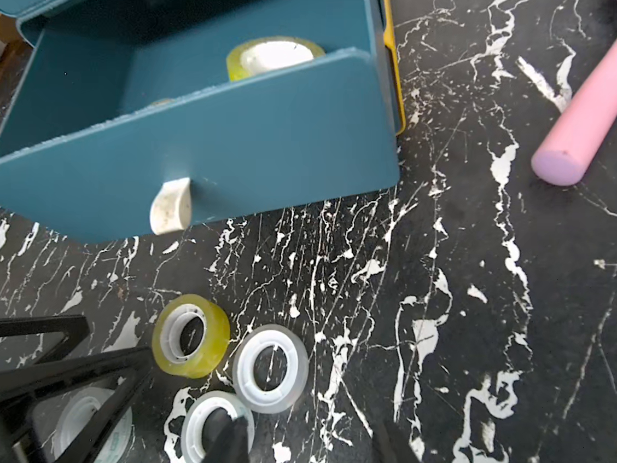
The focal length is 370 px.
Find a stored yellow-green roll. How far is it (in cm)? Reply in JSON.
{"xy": [189, 364], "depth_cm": 22.9}
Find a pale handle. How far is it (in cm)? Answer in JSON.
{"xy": [572, 143], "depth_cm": 19.1}
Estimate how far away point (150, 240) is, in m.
0.309
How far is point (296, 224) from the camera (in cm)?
26.3
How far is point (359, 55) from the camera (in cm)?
10.0
